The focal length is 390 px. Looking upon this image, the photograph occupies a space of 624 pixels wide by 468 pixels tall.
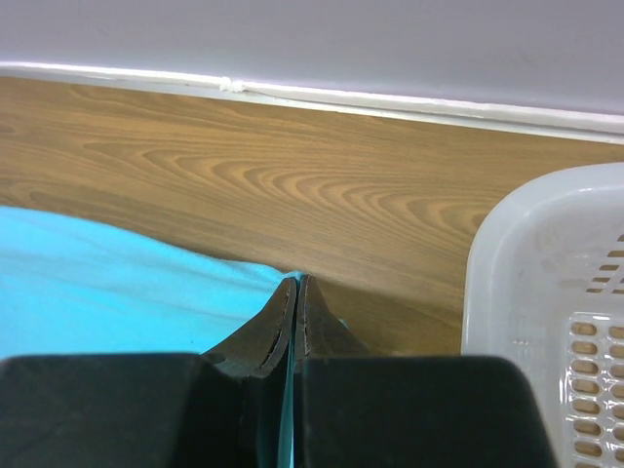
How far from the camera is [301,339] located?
8.6cm

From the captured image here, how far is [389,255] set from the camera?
0.826ft

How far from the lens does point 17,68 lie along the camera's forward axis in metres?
0.527

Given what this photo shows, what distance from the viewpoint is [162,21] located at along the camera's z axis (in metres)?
0.312

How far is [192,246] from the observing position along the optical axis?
32.1 cm

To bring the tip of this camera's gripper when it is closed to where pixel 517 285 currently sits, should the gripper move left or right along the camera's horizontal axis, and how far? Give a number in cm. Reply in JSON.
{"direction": "right", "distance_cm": 7.8}

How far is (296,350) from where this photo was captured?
0.264 ft

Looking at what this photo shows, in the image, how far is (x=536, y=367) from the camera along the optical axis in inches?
7.74

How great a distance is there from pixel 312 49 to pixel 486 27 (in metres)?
0.121

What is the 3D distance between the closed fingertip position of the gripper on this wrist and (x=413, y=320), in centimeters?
11.4

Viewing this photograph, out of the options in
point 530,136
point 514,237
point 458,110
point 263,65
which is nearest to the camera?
point 514,237

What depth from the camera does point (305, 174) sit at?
0.961 feet

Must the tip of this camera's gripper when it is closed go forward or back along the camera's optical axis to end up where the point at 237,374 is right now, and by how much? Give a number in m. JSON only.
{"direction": "back", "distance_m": 0.106}

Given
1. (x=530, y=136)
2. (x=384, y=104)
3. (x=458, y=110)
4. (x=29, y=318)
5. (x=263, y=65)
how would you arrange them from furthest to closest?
(x=29, y=318) → (x=263, y=65) → (x=384, y=104) → (x=458, y=110) → (x=530, y=136)

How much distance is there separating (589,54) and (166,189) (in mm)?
320

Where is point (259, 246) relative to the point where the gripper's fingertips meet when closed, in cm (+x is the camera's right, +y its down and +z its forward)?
(-3.6, -1.2, 14.5)

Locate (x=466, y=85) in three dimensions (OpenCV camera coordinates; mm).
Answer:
(100, -100, 251)

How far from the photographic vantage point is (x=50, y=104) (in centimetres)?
46.5

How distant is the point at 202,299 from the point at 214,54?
21.0cm

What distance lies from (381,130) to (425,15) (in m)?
0.081

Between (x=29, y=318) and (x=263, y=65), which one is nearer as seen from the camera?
(x=263, y=65)

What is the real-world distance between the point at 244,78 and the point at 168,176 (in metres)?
0.113

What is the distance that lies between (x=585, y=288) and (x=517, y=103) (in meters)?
0.129

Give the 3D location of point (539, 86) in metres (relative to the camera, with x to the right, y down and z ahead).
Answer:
(0.136, -0.091, 0.229)

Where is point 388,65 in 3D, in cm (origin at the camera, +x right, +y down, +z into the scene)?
(5.2, -11.8, 26.5)

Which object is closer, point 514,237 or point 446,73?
point 514,237

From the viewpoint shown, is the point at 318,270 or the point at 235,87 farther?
the point at 235,87
